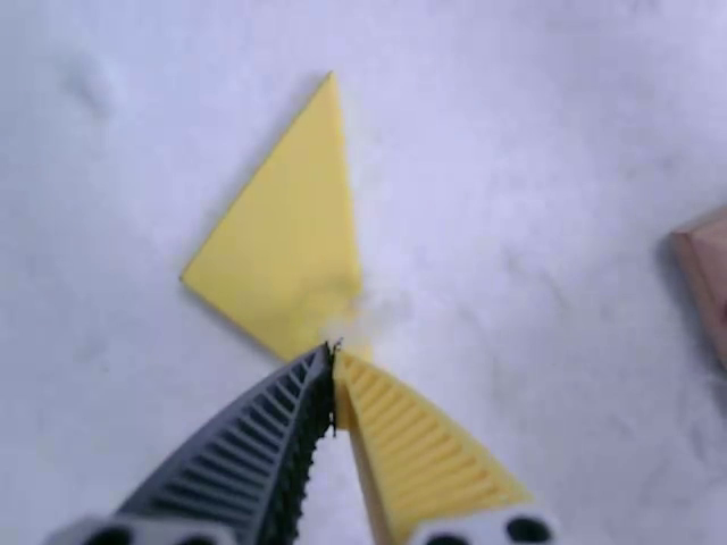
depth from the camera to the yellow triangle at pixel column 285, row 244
About 0.140 meters.

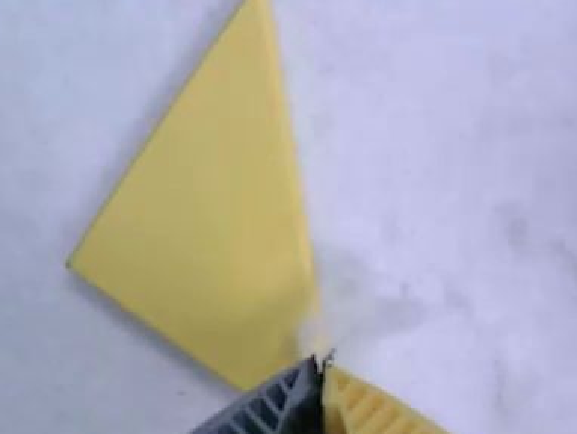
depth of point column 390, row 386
About 0.145 meters.

